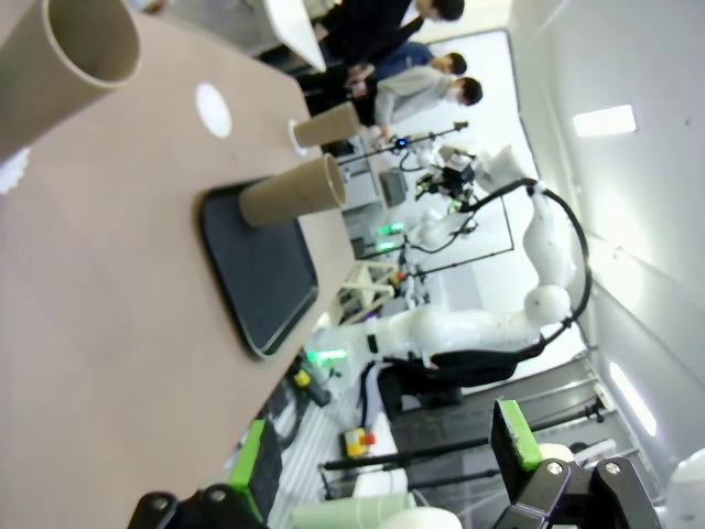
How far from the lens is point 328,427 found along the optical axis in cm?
109.9

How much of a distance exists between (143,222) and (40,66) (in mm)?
276

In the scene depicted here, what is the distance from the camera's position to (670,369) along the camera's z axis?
2.426 m

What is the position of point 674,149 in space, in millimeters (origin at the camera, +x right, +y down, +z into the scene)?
(2050, -777, 1870)

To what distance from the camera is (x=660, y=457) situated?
2517mm

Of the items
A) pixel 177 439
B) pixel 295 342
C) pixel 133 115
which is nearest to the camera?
pixel 177 439

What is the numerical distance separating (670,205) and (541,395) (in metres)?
2.739

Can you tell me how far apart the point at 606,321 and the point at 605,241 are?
92.0cm

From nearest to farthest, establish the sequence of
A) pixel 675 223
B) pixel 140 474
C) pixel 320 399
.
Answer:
1. pixel 140 474
2. pixel 320 399
3. pixel 675 223

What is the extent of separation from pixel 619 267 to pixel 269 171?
3.553 metres

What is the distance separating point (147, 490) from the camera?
0.991 feet

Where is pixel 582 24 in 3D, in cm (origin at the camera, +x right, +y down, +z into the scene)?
(181.5, -195.0, 236.4)

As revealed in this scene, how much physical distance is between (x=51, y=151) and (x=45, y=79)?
178 mm

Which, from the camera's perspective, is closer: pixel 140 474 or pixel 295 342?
pixel 140 474

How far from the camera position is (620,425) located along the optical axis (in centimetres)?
317.0

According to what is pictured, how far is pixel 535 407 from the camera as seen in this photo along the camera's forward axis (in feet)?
13.083

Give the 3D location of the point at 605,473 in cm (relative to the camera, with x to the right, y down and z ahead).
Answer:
(6.4, 5.1, 7.8)

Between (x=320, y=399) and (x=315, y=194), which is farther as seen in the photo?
(x=320, y=399)

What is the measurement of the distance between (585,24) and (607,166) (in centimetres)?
122.9

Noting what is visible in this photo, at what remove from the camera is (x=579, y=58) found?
2.640 meters

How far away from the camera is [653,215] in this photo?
2.357m

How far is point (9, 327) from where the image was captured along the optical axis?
21.9 centimetres

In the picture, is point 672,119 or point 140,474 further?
point 672,119
